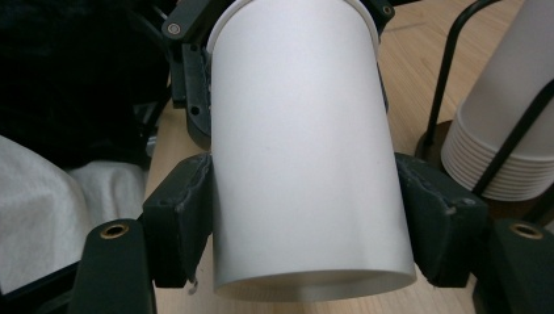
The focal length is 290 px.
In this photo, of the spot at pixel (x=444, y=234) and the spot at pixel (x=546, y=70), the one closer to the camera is the spot at pixel (x=444, y=234).
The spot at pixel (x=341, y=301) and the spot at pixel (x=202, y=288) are 103 mm apart.
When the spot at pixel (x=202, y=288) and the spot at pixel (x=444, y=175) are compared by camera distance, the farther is the spot at pixel (x=202, y=288).
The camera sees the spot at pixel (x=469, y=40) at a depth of 379 mm.
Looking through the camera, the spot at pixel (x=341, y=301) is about 195 mm away.
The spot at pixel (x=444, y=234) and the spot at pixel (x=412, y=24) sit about 454 mm from each other.
